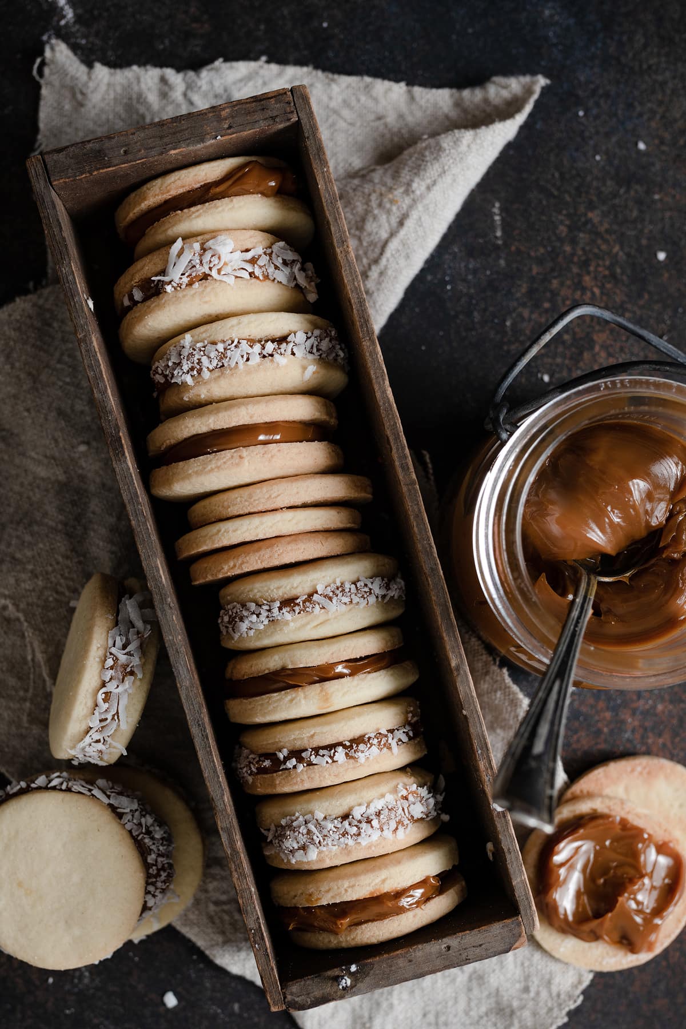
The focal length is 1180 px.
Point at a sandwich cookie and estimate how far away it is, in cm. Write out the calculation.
Location: (207, 287)
Edges: (116, 310), (310, 264)
Apparent span = √((310 − 116)² + (310 − 264)²) = 199 px
Physical span ≈ 6.5 cm
Distance from the camera = focal length × physical span / apparent span = 1180 × 6.5 / 199 = 38.5 cm
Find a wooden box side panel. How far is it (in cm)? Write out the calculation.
Location: (151, 564)
Edges: (40, 163), (281, 1008)
Apparent span = √((281 − 40)² + (1008 − 163)²) = 879 px
Physical span ≈ 29.0 cm
Distance from the camera = focal length × physical span / apparent span = 1180 × 29.0 / 879 = 38.9 cm
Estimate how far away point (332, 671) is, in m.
0.383
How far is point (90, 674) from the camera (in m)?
0.407
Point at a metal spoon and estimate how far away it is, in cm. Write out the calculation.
Location: (554, 696)
Edges: (513, 817), (657, 529)
Apparent span = √((657 − 513)² + (817 − 529)²) = 322 px
Physical span ≈ 8.9 cm
Distance from the camera = focal length × physical span / apparent span = 1180 × 8.9 / 322 = 32.6 cm
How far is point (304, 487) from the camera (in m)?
0.380
